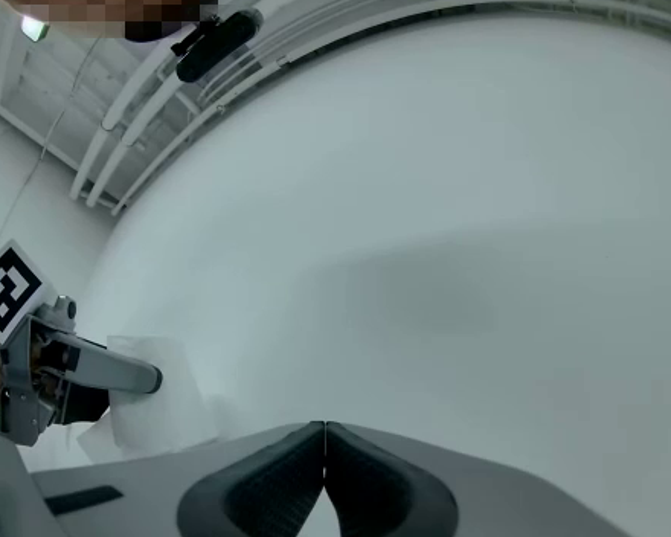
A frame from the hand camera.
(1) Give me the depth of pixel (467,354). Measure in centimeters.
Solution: 14.1 cm.
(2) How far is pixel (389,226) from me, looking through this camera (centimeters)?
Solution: 23.0 cm.
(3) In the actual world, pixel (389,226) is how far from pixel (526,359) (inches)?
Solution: 6.5 in.
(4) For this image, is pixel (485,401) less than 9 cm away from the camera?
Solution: No.
